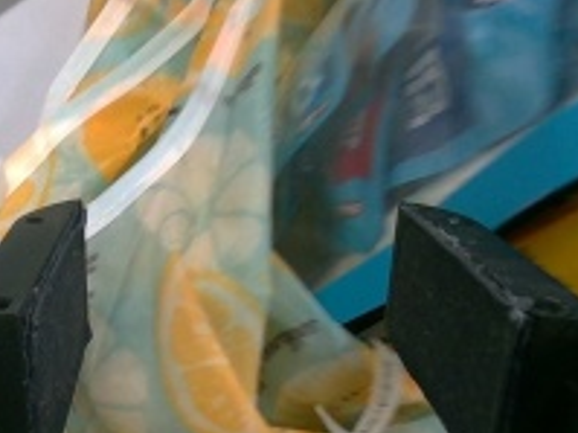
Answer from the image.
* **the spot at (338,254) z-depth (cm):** 14.4
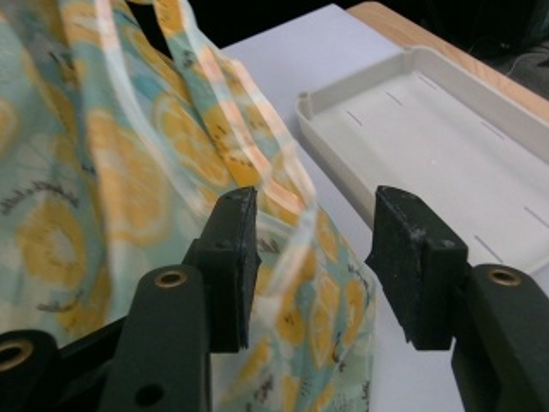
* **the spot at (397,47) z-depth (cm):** 56.3
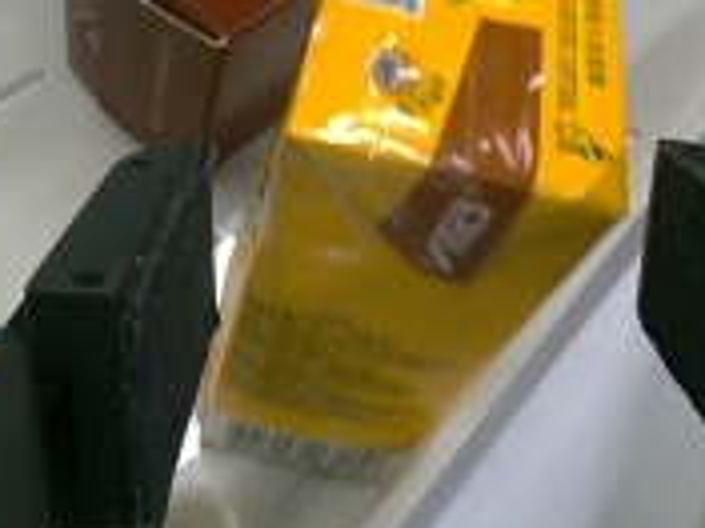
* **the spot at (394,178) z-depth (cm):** 9.6
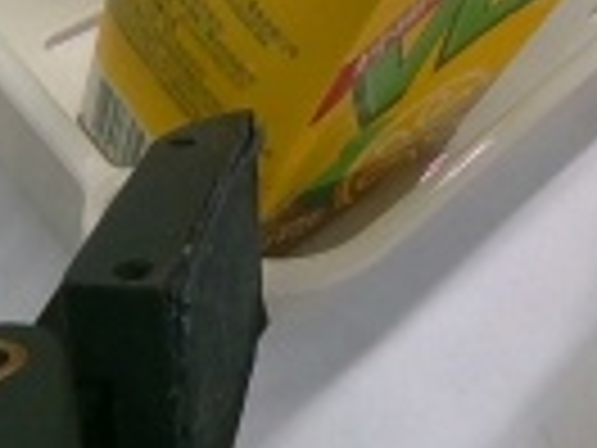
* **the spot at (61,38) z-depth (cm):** 18.7
